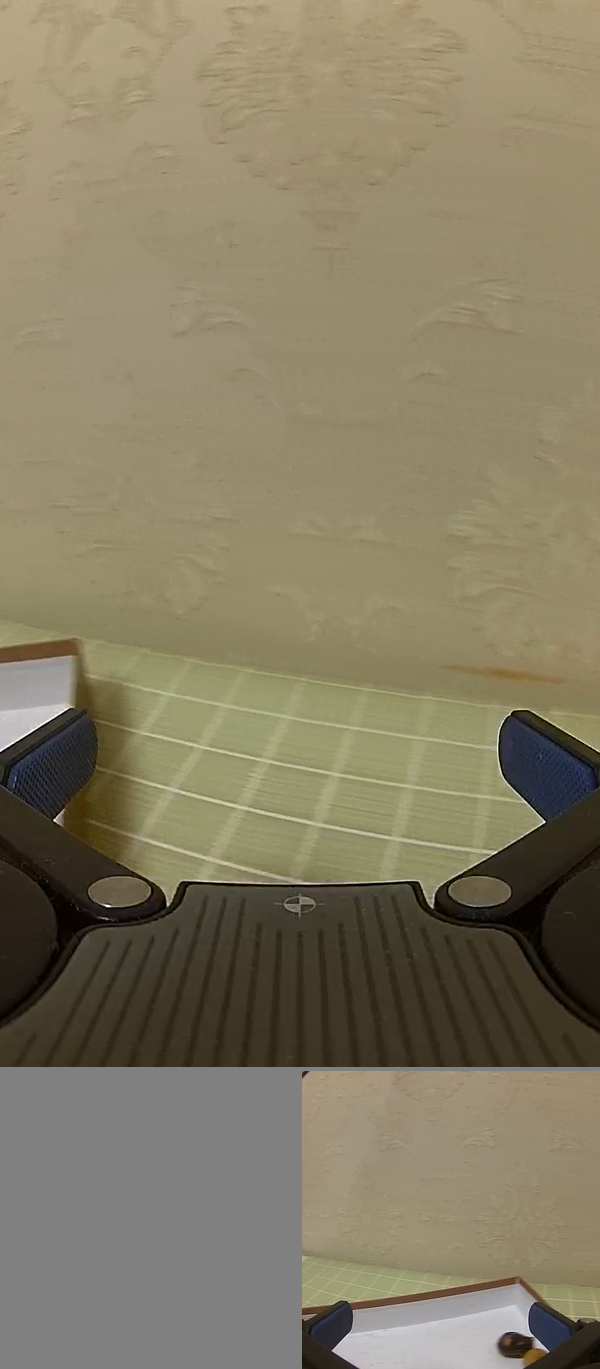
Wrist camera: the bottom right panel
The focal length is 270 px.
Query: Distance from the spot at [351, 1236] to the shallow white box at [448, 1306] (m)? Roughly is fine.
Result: 0.27
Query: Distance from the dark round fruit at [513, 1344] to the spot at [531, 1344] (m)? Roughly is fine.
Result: 0.02
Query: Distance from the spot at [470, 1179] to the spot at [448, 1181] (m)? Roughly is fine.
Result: 0.04
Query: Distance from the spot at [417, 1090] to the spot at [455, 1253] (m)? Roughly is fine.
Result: 0.28
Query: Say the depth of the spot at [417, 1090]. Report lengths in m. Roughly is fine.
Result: 0.39
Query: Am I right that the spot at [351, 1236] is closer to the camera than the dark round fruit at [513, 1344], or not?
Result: No
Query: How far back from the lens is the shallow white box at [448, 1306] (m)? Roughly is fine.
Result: 0.33
